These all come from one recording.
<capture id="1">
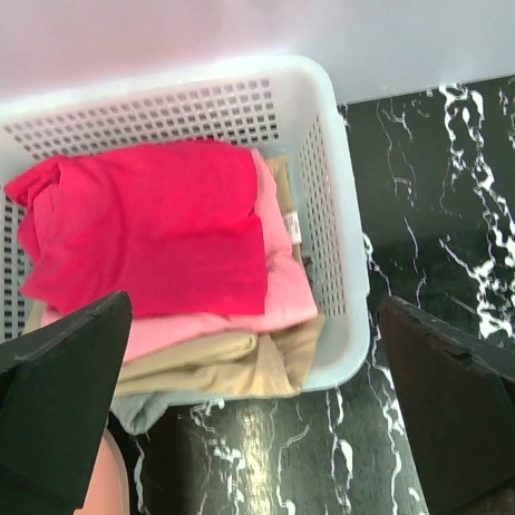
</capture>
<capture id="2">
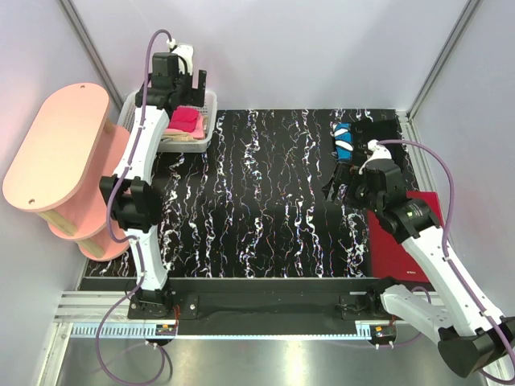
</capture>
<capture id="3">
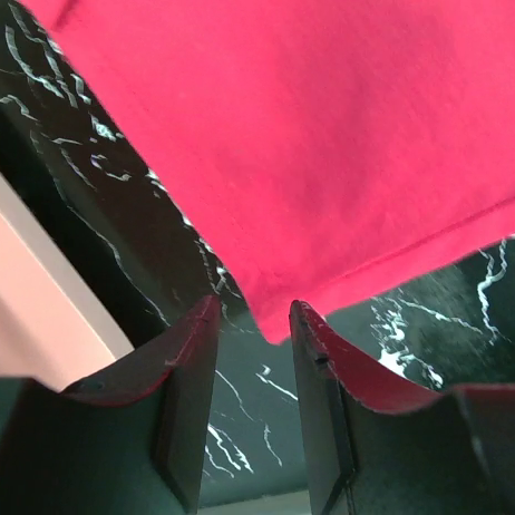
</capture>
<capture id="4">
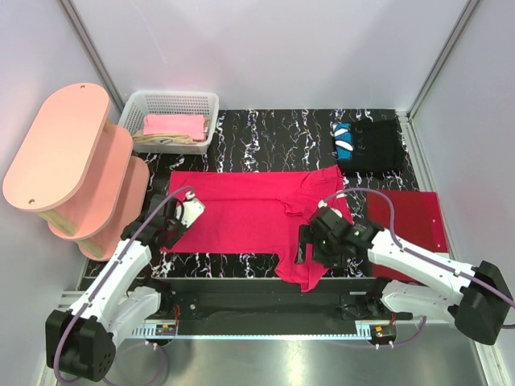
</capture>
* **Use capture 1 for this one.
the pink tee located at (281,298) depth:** 33.8 cm
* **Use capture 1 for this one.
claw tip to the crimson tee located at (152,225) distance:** 25.3 cm
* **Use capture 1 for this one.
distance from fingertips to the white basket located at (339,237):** 19.0 cm
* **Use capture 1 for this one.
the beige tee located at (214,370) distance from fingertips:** 16.7 cm
